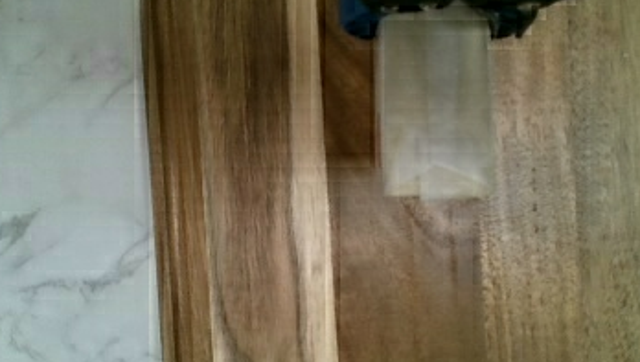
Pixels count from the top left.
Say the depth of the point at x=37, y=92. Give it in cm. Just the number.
31.2

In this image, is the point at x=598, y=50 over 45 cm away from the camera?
no

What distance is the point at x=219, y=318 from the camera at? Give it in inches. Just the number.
11.5

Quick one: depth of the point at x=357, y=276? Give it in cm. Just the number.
28.5

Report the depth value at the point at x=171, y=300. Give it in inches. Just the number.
11.6

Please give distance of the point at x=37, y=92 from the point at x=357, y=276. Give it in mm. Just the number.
202

